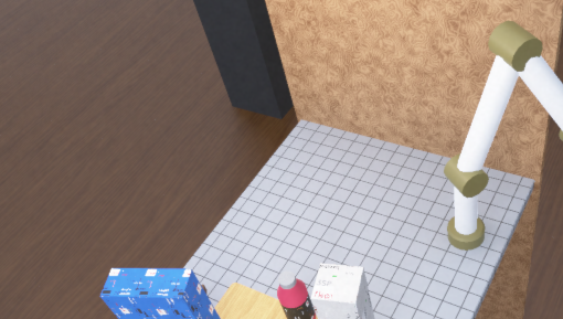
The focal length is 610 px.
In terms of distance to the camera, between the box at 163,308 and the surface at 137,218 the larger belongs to the surface at 137,218.
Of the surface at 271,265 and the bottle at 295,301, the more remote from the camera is the surface at 271,265.
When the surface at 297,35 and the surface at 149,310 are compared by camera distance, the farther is the surface at 297,35.
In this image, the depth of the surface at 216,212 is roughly 232cm.
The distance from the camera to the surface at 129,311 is 107cm.
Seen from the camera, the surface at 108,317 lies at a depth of 209cm.
